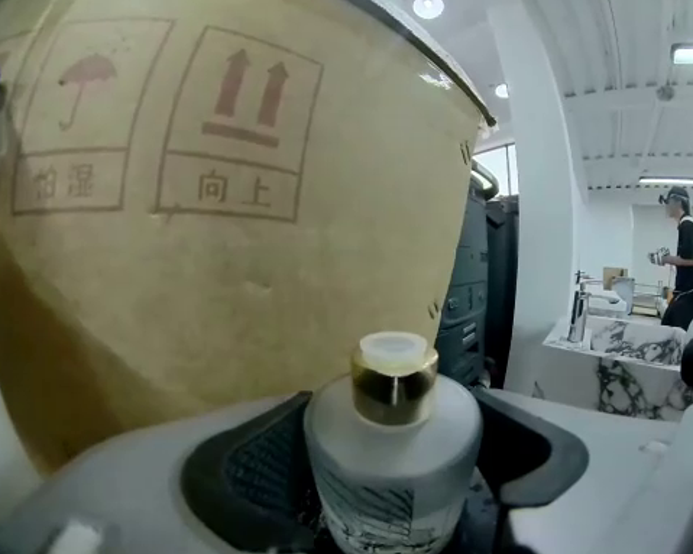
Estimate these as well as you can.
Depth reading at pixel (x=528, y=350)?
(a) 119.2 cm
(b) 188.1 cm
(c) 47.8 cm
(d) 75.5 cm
d
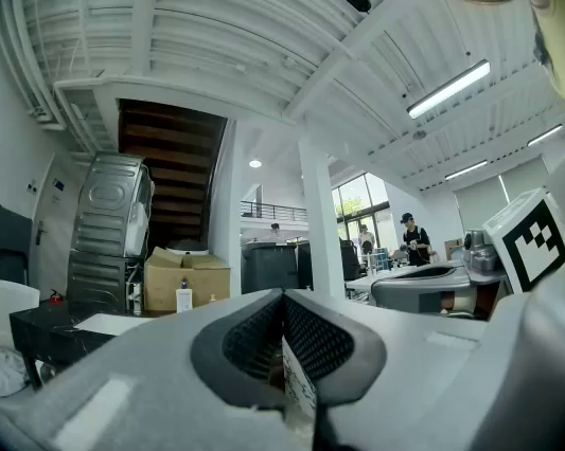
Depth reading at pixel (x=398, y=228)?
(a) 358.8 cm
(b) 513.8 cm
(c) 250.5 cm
b
